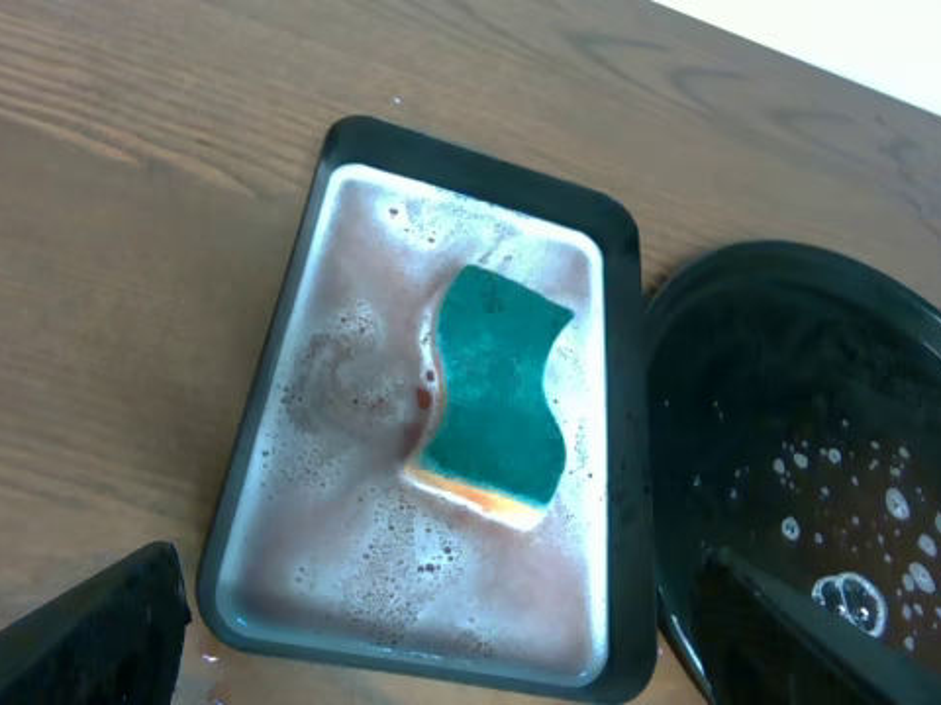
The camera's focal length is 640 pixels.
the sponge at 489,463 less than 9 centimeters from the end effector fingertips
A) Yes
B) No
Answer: B) No
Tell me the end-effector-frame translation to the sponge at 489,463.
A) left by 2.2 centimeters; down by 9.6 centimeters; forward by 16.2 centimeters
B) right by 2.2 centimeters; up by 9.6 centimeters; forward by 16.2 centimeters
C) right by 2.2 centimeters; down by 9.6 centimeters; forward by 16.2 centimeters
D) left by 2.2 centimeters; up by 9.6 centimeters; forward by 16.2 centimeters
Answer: C) right by 2.2 centimeters; down by 9.6 centimeters; forward by 16.2 centimeters
